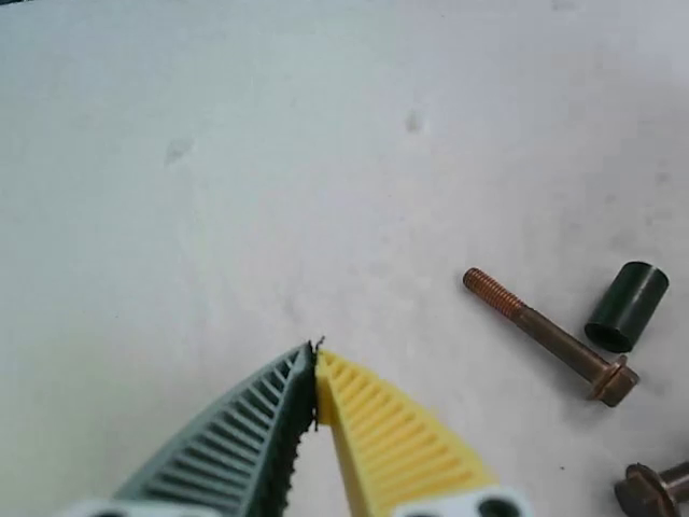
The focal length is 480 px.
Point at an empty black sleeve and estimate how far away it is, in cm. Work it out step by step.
Pixel: (627, 307)
Endpoints: (602, 348), (650, 264)
Size in pixels = √((650 − 602)² + (348 − 264)²) = 97 px
True size ≈ 3.7 cm
Distance = focal length × true size / size in pixels = 480 × 3.7 / 97 = 18.3 cm
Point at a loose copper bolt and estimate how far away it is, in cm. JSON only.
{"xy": [548, 336], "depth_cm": 18.5}
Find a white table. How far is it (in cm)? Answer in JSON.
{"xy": [215, 162], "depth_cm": 27.9}
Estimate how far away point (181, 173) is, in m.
0.280
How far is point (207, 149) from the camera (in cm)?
28.6
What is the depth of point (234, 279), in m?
0.236
